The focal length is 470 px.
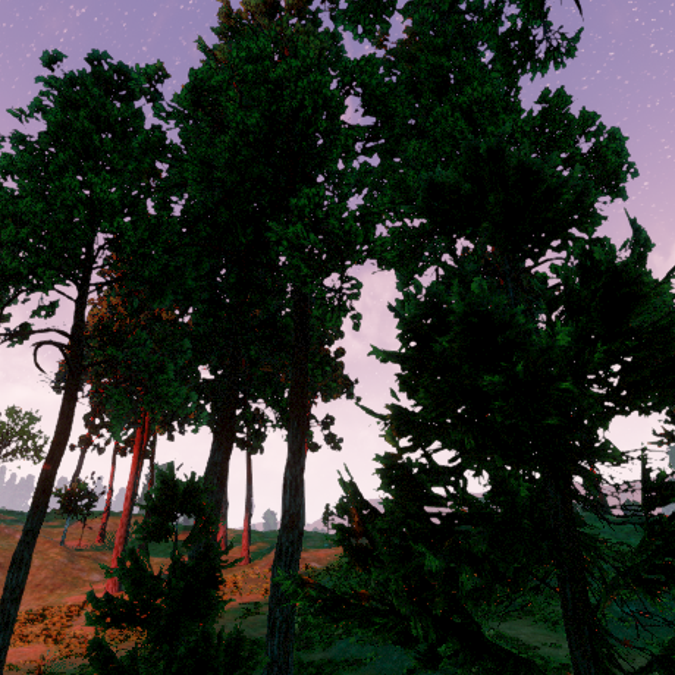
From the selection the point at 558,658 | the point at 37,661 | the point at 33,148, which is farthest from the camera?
the point at 37,661

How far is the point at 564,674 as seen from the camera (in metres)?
16.9

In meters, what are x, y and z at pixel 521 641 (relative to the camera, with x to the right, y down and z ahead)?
(7.65, 12.36, 20.39)

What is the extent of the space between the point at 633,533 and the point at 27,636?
40.1 m

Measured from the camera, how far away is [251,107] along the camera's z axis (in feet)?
61.3

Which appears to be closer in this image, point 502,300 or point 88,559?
point 502,300

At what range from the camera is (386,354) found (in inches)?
230

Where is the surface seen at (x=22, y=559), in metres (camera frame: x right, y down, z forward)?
(-9.11, 6.34, 14.72)

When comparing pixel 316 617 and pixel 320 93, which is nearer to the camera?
pixel 316 617

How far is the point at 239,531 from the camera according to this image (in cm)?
6165

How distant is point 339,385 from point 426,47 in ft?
103

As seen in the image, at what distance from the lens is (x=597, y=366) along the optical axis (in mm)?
4914

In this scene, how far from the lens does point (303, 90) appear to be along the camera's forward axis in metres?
14.4

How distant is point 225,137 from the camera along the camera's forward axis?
17.7 metres

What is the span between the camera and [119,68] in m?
19.6

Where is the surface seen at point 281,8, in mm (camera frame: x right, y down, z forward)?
(-2890, -17130, 22843)

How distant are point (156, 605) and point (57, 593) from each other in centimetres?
3236

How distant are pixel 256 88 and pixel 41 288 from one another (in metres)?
9.55

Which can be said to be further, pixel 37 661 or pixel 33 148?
pixel 37 661

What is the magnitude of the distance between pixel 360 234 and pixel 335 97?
511 cm

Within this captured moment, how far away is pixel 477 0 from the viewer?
464 inches

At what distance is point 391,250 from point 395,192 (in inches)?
88.2

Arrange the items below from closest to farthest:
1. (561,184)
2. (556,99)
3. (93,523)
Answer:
1. (561,184)
2. (556,99)
3. (93,523)
